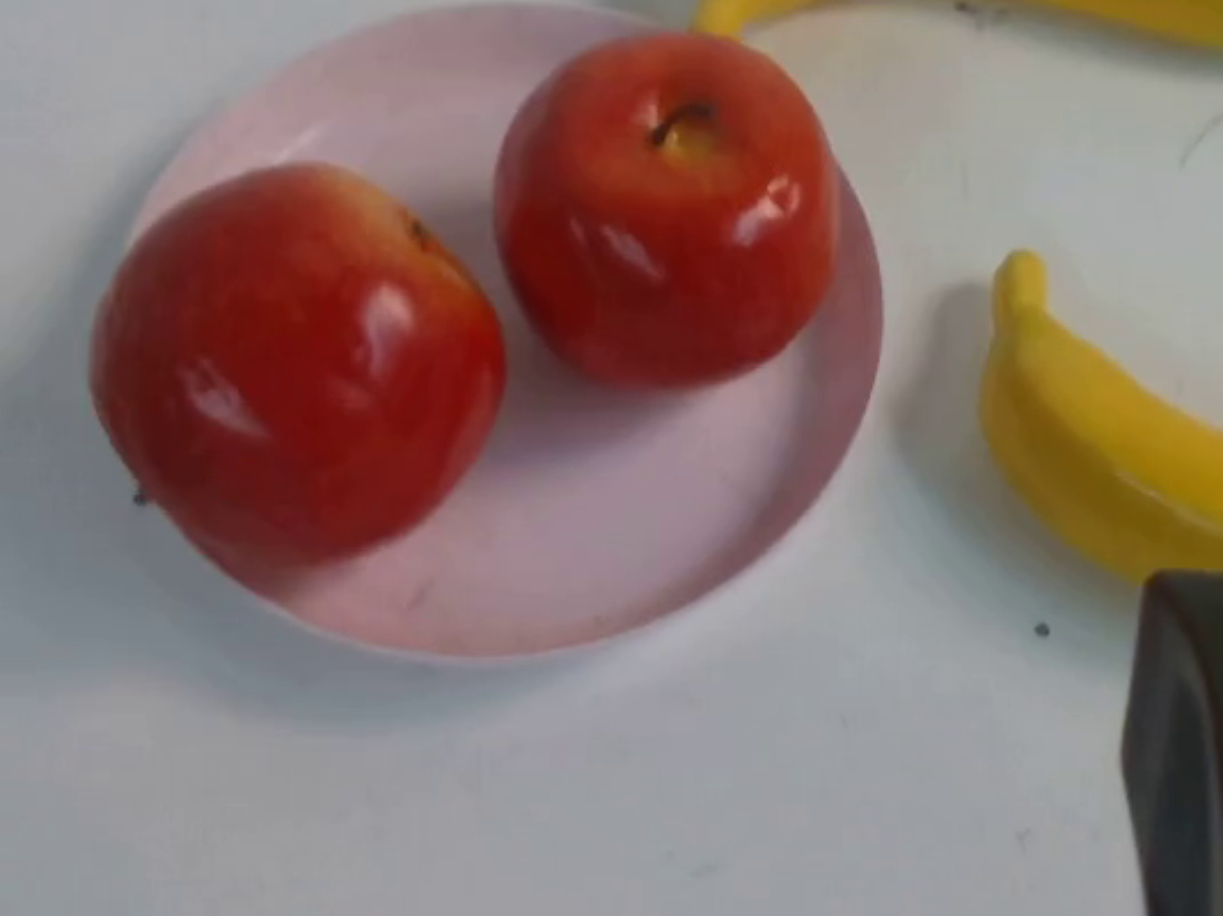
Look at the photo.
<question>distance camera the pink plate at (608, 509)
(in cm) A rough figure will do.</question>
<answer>33</answer>
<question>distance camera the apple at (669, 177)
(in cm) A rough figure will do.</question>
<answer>28</answer>
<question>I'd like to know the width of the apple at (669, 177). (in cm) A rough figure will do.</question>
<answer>7</answer>
